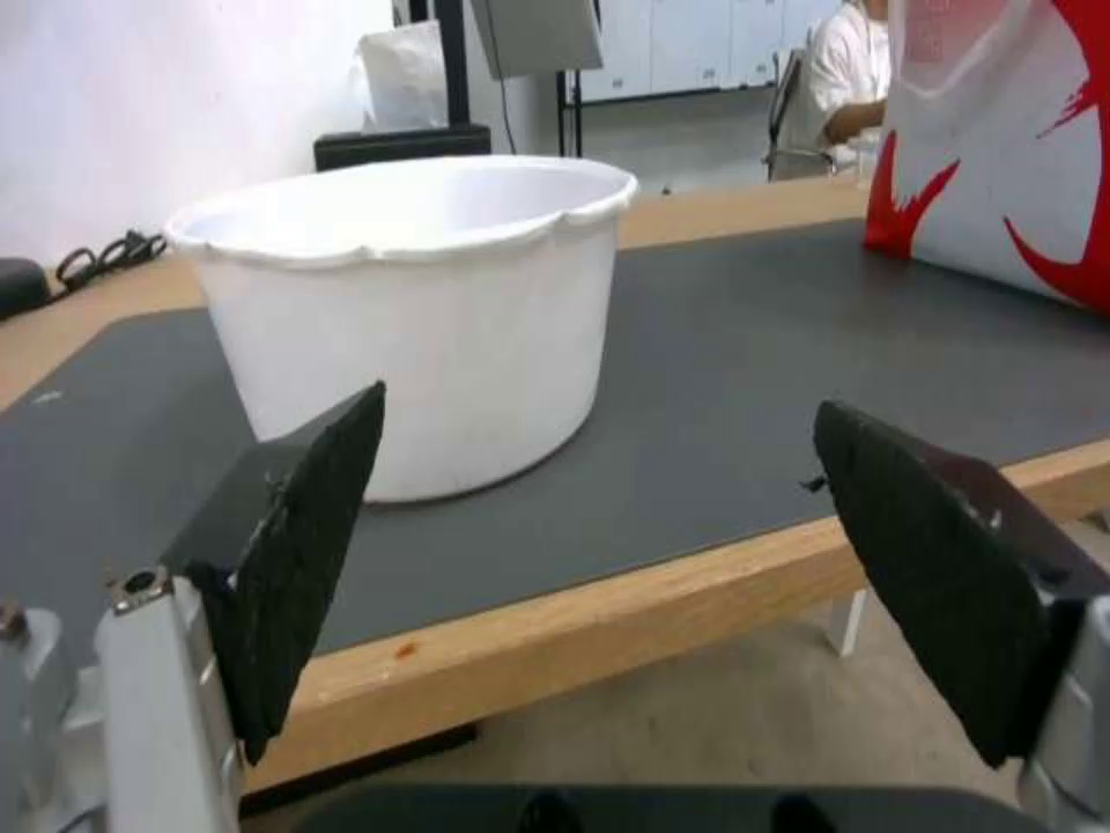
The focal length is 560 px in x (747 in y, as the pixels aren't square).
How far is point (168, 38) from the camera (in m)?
0.657
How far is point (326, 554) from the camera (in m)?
0.102
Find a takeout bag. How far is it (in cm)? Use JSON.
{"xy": [1006, 139], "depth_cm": 39.7}
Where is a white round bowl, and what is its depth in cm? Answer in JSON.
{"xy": [422, 312], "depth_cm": 21.9}
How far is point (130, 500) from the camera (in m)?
0.267
